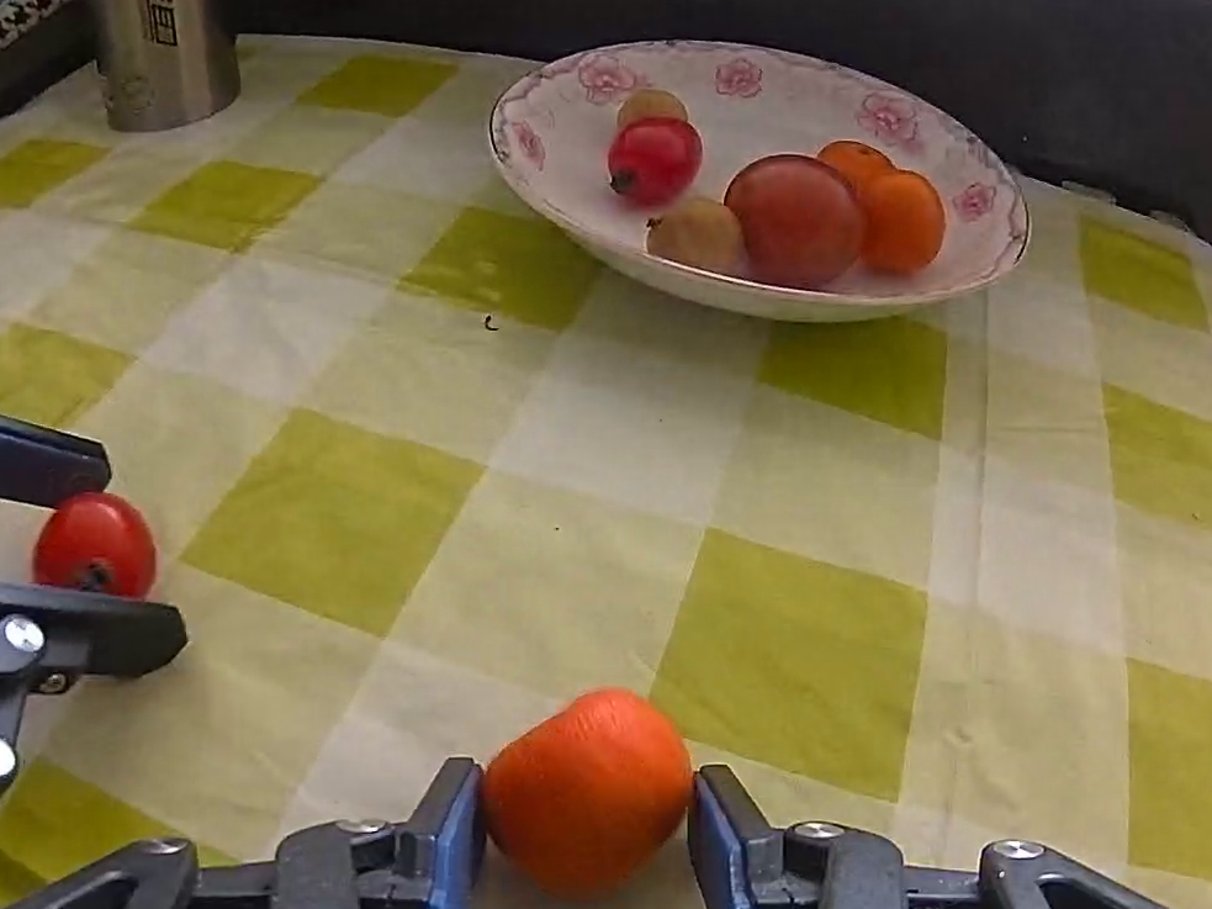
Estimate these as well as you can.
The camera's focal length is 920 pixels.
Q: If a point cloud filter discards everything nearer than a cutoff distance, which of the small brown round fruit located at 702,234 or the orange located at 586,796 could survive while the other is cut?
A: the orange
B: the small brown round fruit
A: B
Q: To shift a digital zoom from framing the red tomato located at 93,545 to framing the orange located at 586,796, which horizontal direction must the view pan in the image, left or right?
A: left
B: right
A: B
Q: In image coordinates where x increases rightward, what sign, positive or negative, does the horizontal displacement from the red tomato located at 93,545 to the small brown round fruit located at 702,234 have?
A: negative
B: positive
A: B
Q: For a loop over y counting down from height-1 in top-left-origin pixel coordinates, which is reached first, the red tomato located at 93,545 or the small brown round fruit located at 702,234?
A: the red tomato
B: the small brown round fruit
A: A
